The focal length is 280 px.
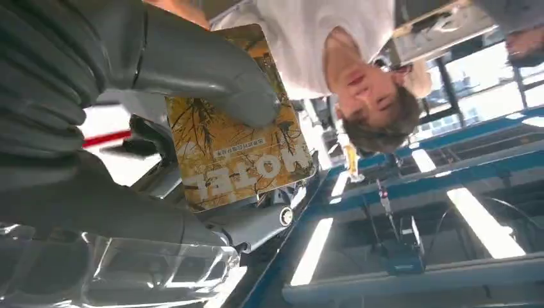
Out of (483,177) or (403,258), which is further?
(483,177)

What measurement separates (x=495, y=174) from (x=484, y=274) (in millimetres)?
2049

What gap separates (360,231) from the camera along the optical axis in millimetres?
3532

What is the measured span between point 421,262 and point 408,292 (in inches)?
15.84

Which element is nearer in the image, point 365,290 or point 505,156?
point 365,290

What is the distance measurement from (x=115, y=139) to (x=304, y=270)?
2.137m

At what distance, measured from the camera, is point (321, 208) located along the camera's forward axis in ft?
12.470

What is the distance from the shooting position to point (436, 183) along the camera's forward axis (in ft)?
11.898

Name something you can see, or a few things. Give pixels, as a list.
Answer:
- golden hotel card (238, 154)

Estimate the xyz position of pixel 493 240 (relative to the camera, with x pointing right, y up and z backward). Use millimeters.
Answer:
(1707, -658, -2127)

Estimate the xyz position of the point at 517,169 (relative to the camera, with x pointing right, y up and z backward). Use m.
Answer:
(2.917, -0.155, -3.274)

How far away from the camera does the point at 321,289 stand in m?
2.415

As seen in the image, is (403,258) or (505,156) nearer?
(403,258)

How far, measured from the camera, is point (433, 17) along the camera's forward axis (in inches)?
82.72

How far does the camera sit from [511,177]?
10.841 feet

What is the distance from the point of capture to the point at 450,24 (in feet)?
7.131

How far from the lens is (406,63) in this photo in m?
2.420

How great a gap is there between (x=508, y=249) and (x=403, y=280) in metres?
0.764
